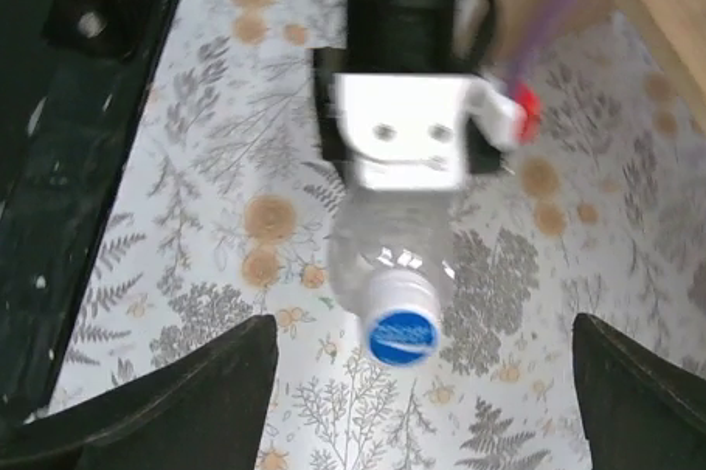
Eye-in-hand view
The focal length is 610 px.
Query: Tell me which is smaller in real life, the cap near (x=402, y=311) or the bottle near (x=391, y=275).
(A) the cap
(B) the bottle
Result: A
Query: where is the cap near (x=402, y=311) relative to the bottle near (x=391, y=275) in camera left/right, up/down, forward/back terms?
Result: Right by 5 mm, down by 12 mm, back by 15 mm.
